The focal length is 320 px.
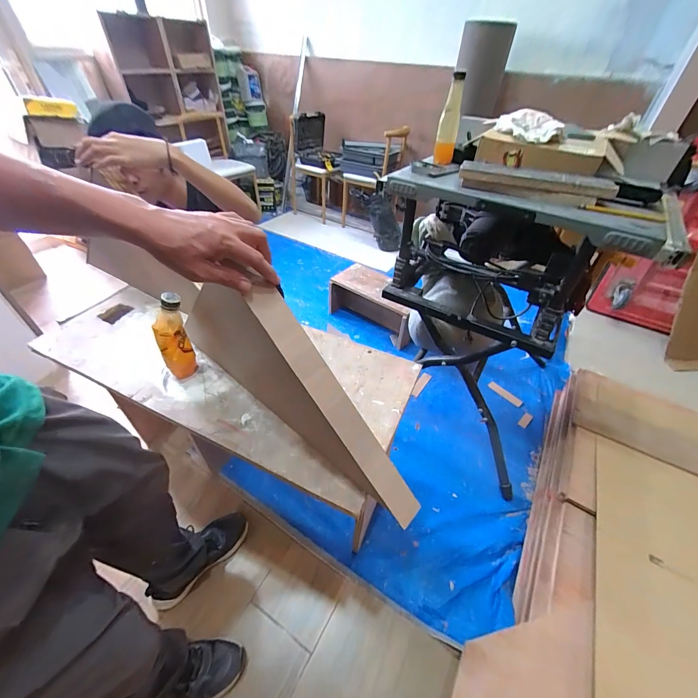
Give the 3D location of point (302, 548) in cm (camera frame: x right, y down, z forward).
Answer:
(-13.8, 59.4, 93.5)

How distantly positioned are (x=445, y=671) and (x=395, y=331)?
1.25m

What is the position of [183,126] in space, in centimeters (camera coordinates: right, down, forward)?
(-113.7, -152.7, 218.5)

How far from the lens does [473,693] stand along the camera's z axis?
60.6cm

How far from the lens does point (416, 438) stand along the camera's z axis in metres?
1.21

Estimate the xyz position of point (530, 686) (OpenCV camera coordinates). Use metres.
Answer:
(0.360, 0.669, 0.617)

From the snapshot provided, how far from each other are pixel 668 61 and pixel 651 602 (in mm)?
2502

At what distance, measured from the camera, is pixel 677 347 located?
1.63 m

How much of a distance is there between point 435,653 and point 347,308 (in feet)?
4.65

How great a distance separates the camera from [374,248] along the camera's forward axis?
2.39 meters

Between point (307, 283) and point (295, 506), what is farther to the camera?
point (307, 283)

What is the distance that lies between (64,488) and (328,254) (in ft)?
6.54

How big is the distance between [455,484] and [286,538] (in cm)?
59.0

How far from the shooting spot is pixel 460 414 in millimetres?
1304

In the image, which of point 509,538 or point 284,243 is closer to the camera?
point 509,538

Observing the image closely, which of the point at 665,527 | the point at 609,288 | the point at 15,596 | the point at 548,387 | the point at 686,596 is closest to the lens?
the point at 15,596

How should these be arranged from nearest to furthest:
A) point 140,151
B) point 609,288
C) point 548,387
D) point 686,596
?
point 140,151 < point 686,596 < point 548,387 < point 609,288

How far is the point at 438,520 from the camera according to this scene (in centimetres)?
99.9

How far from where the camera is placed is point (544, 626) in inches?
26.75

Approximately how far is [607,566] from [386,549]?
0.55m

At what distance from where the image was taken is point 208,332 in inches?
25.57

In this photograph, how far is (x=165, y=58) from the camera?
1991mm
